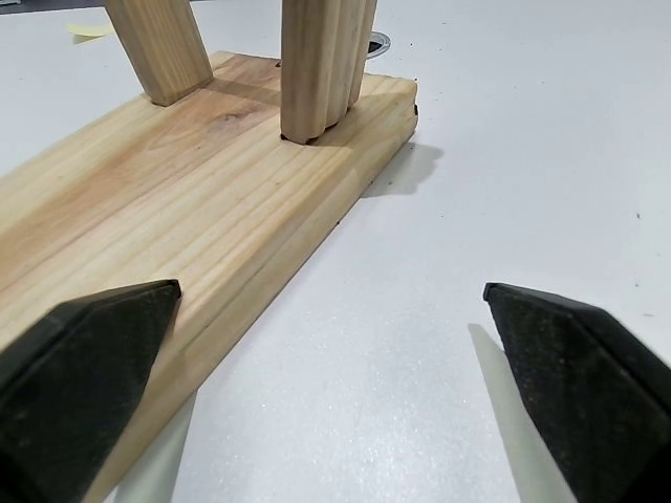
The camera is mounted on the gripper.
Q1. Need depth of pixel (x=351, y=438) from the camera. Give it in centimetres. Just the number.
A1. 8.6

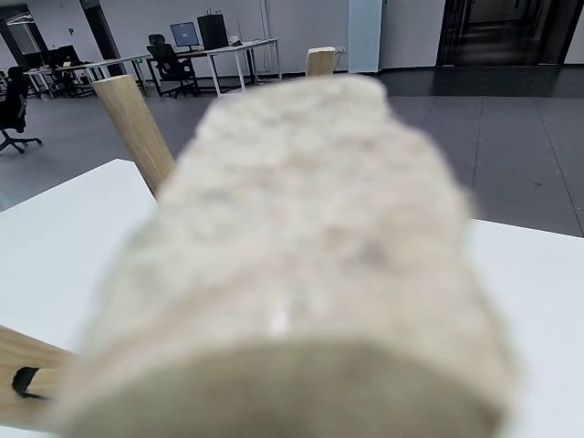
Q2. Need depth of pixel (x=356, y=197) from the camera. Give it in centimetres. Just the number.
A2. 7.2

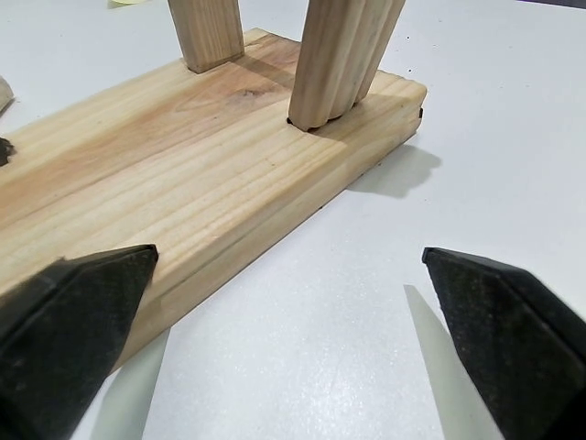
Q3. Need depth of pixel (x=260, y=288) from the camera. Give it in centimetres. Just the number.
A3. 10.9

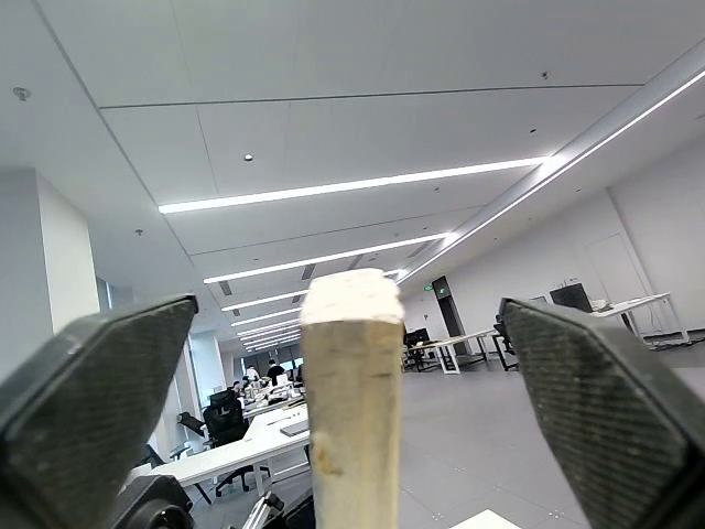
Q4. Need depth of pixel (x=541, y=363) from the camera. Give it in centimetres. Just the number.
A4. 7.5

